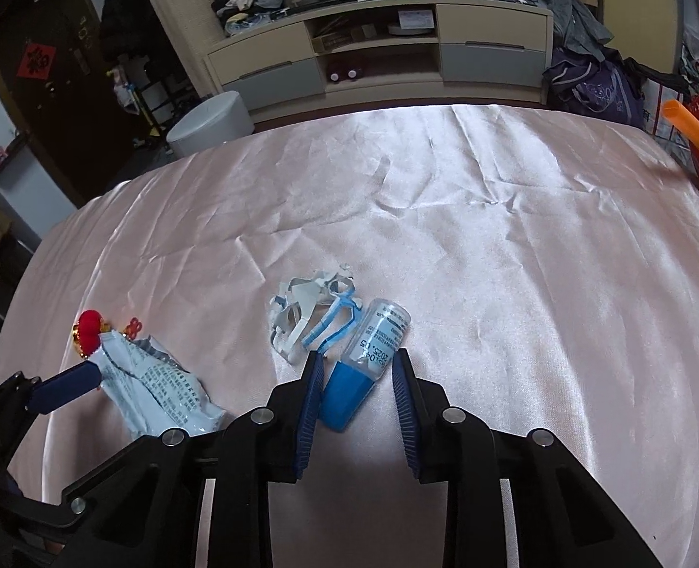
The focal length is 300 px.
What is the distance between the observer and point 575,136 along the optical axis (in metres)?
0.193

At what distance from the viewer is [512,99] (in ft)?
3.243

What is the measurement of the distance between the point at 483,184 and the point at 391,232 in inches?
2.95

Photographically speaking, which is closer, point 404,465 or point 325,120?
point 404,465

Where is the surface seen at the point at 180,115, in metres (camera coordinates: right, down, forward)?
(-1.095, -1.088, 1.484)

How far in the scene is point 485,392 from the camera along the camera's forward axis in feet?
0.368

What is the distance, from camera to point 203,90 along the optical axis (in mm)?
1072

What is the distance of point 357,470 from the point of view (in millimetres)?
107

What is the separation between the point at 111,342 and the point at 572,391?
0.884 ft

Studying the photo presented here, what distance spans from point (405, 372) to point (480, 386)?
0.039 metres

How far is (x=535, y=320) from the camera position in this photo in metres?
0.123

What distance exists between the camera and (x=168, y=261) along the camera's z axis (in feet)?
0.677

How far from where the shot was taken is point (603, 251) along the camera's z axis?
130 millimetres

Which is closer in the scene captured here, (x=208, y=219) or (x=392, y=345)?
(x=392, y=345)

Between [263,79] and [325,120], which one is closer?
[325,120]

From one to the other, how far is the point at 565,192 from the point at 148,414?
0.289 meters

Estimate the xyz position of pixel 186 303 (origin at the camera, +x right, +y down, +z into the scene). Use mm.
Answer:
(-108, 12, 177)

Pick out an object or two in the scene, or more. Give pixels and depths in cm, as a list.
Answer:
- packet (155,385): 13.0 cm
- torn blue-and-white wrapper (316,316): 13.4 cm
- blue cap (346,395): 11.6 cm
